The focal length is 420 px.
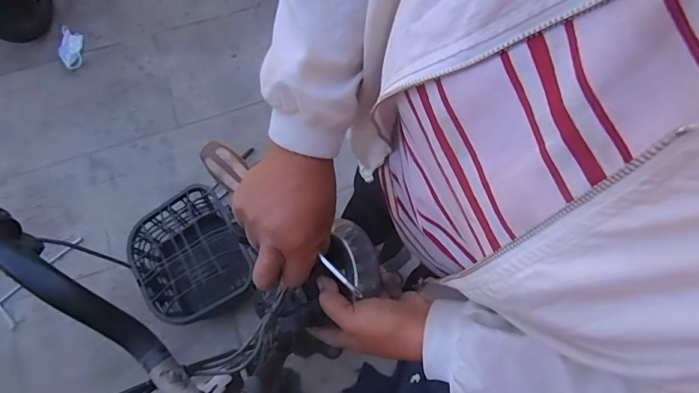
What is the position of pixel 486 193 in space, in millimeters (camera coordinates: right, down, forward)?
(74, -1, 228)

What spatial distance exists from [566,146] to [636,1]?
0.060 metres

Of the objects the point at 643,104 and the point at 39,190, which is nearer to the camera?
the point at 643,104

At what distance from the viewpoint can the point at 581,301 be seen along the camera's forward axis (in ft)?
0.671

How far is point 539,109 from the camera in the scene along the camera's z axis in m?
0.197

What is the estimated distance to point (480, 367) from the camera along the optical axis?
0.319 meters

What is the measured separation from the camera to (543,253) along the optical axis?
20.9 centimetres

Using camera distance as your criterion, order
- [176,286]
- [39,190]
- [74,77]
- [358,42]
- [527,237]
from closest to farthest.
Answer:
[527,237] → [358,42] → [176,286] → [39,190] → [74,77]

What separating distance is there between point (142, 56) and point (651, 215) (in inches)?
67.35

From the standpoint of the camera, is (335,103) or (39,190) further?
(39,190)

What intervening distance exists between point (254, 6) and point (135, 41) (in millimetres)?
457

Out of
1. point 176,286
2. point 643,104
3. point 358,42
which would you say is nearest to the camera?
point 643,104

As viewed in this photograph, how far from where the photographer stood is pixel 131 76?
59.73 inches

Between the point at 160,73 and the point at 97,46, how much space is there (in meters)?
0.274

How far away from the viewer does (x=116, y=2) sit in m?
1.627

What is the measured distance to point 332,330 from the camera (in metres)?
0.423

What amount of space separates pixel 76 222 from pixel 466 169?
1.402 m

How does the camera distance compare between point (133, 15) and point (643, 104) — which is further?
point (133, 15)

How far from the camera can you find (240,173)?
391mm

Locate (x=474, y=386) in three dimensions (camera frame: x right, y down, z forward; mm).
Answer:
(94, 143, 320)

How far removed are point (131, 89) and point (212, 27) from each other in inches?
14.75

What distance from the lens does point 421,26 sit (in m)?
0.226

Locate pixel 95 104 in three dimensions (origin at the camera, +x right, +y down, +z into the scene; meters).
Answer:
(-0.890, -0.321, 1.484)
